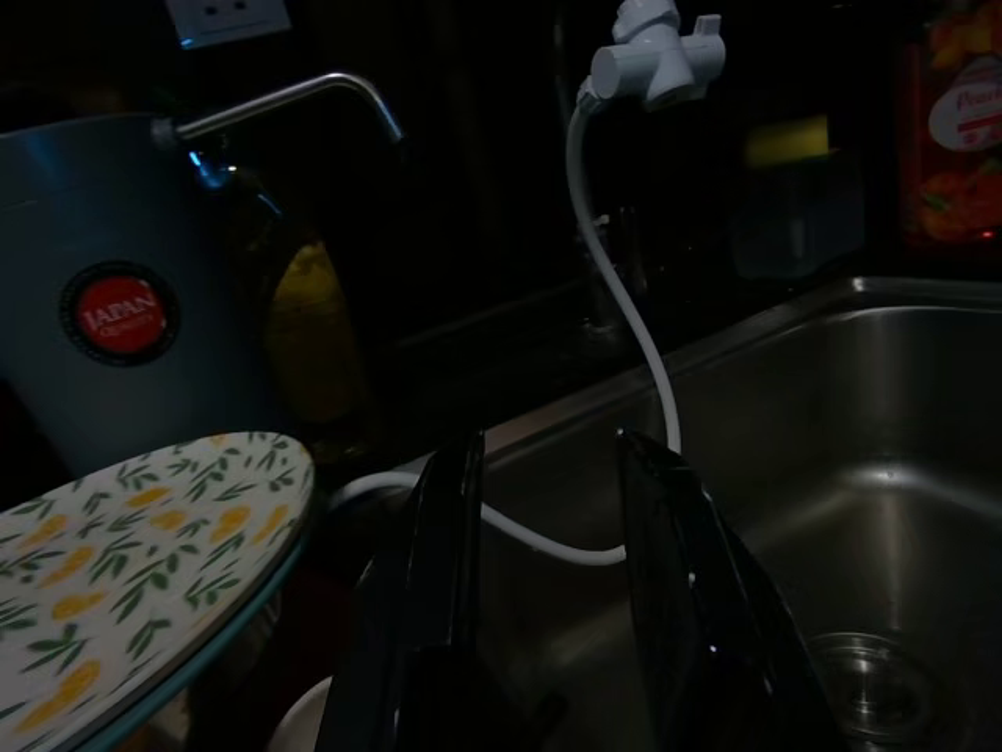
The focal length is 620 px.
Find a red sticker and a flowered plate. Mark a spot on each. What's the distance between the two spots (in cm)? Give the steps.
Red sticker: pixel (119, 312), depth ≈ 28.9 cm
Flowered plate: pixel (130, 563), depth ≈ 22.0 cm
Difference in the image plane ≈ 10.8 cm
Depth difference = 28.9 − 22.0 = 6.9 cm
Straight-line distance = √(difference in the image plane² + depth difference²) = √(10.8² + 6.9²) = 12.8 cm
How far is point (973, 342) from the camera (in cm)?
51.9
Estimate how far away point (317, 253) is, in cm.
46.7
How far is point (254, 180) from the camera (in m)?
0.435
